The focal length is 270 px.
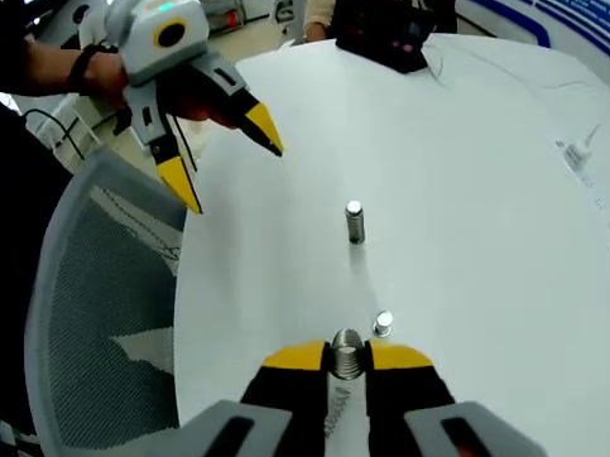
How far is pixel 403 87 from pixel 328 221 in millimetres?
296

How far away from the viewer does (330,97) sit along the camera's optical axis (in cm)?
41.2

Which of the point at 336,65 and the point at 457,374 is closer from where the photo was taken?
the point at 457,374

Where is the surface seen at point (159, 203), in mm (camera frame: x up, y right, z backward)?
(31, -203, -328)

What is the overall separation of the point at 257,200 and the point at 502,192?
1.007 feet

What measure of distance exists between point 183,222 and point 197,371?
8.19 inches

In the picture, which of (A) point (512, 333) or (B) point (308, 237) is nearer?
(A) point (512, 333)

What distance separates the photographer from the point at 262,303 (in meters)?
0.260

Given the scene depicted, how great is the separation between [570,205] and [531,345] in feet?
0.678

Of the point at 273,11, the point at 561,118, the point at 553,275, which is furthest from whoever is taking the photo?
the point at 273,11

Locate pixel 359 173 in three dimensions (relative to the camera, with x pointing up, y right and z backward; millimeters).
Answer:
(67, 66, -315)

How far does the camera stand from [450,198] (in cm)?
27.0

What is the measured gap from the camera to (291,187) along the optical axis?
32.6 cm

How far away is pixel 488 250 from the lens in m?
0.229

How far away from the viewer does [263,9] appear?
3.100 m

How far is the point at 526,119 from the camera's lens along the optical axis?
30.6 centimetres

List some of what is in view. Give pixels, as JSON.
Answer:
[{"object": "spring", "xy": [345, 342]}]

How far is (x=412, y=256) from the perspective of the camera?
0.249 meters
